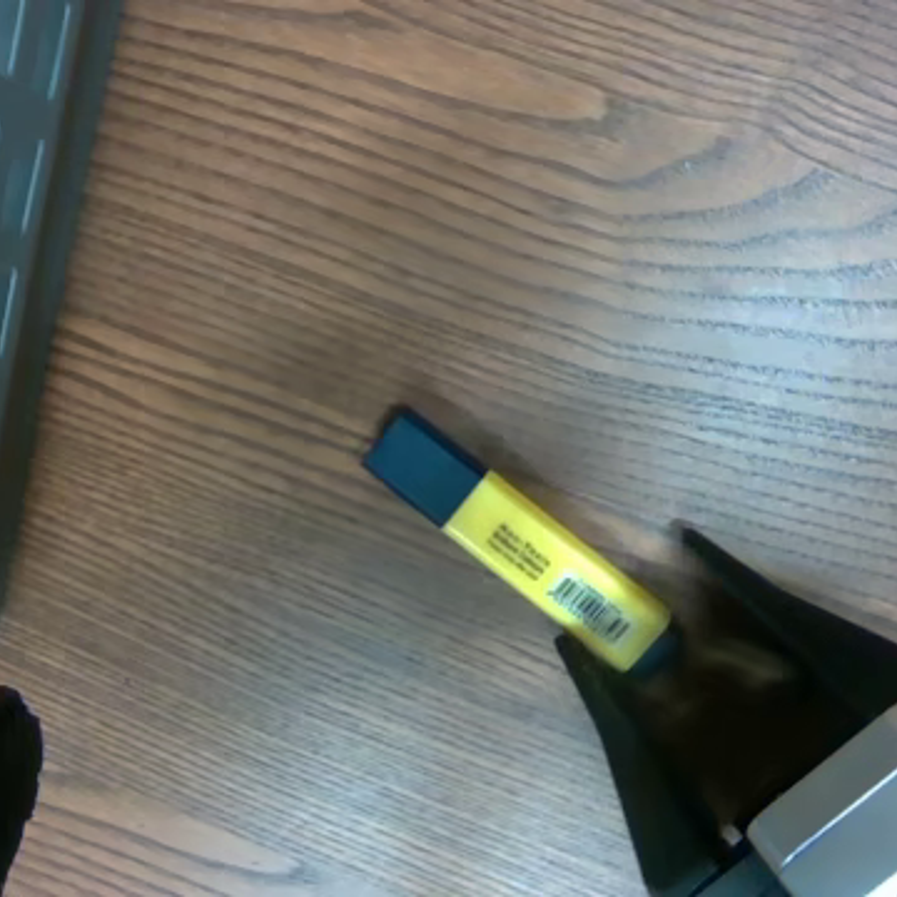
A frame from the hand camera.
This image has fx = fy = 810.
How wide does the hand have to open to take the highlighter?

0.024 m

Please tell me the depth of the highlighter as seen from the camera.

0.252 m

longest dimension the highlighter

0.118 m

